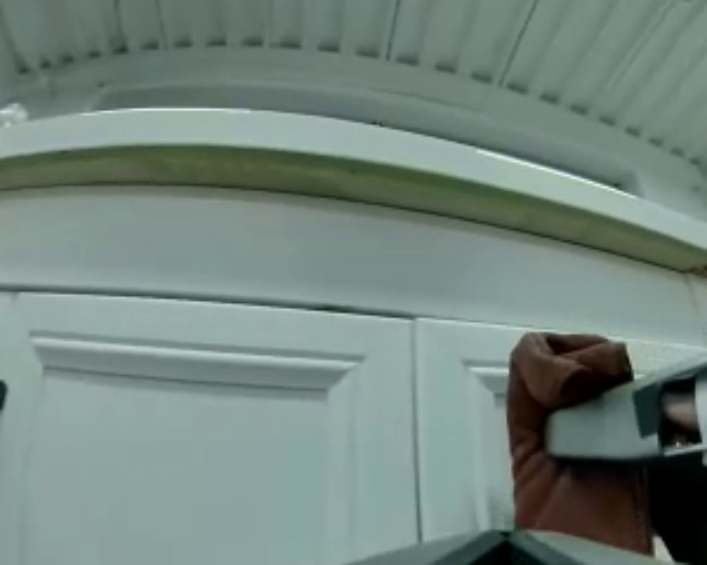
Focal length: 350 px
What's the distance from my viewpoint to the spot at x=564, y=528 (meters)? 0.115 meters
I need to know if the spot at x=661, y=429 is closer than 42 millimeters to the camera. no
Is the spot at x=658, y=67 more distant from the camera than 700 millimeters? yes
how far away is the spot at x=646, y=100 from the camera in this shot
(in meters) 1.784 meters
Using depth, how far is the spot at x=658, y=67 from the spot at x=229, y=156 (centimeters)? 265.4 centimeters
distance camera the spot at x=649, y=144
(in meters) 2.037 meters
